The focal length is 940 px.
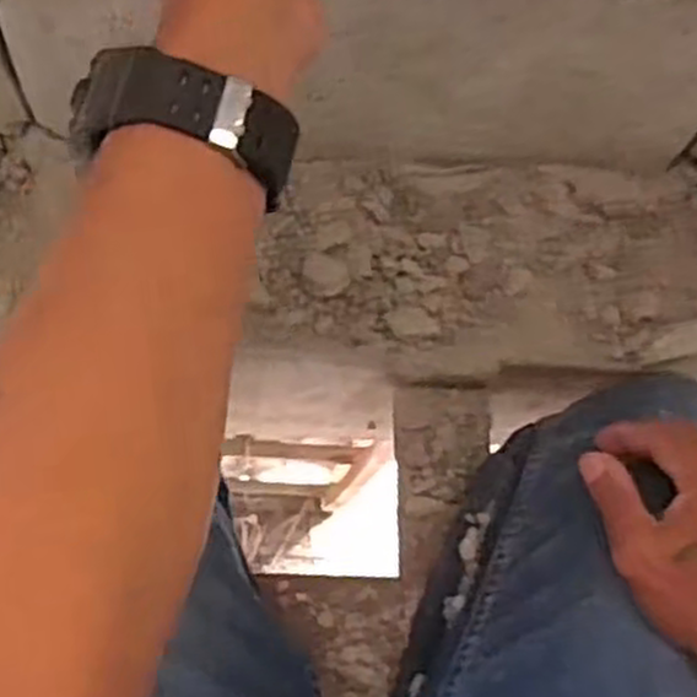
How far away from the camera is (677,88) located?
0.542 meters

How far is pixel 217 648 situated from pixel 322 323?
0.705 feet

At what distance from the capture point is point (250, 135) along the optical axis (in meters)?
0.278

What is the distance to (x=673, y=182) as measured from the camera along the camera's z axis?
0.645 metres

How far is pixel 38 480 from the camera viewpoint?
0.744 ft

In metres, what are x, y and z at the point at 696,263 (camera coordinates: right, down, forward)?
(0.227, -0.059, 0.652)

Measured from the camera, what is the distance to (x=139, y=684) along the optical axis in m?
0.245

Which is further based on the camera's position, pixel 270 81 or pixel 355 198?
pixel 355 198

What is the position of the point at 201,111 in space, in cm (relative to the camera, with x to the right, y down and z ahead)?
(-4.4, -7.1, 27.2)

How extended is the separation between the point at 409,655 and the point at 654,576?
16.2cm

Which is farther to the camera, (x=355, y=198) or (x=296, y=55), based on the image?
(x=355, y=198)

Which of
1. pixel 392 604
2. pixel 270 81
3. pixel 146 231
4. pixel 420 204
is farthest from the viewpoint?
pixel 420 204

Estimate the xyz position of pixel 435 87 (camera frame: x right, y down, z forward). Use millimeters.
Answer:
(50, -153, 546)

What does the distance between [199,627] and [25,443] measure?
264 millimetres

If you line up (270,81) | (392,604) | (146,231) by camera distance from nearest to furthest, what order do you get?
(146,231), (270,81), (392,604)

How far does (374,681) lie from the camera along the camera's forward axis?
1.823 feet

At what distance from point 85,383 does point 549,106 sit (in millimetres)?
401

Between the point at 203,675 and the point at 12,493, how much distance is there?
0.871 ft

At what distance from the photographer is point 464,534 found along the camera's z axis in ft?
1.910

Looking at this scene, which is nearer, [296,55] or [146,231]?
[146,231]

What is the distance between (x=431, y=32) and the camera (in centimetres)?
48.8

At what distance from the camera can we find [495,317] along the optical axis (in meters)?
0.624

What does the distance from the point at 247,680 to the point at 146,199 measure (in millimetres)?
295
